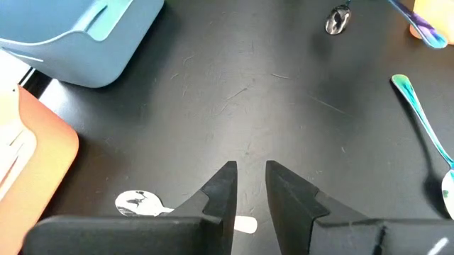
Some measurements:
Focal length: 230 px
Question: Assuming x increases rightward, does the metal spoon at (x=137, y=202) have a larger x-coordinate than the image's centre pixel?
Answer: no

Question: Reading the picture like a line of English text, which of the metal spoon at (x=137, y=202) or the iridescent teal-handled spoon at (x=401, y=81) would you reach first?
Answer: the metal spoon

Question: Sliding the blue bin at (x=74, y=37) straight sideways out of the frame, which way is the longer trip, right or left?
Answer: right

